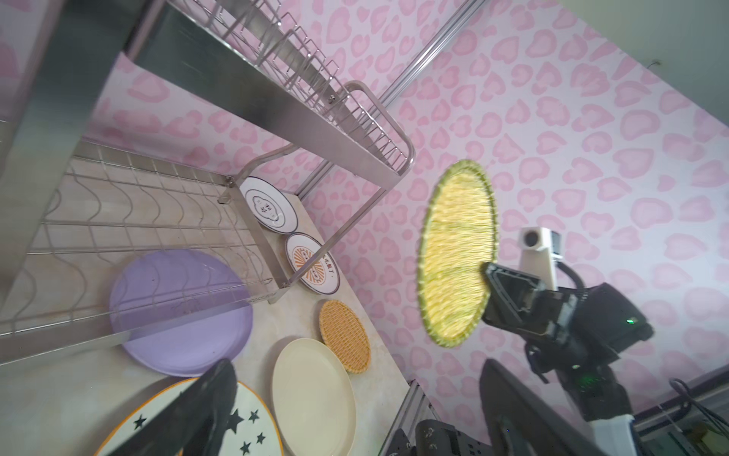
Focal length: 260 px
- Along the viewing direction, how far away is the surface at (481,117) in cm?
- 76 centimeters
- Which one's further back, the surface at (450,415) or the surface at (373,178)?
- the surface at (450,415)
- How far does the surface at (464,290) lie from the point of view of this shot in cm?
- 29 centimeters
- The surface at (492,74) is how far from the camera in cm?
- 75 centimeters
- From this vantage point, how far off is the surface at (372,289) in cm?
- 88 centimeters
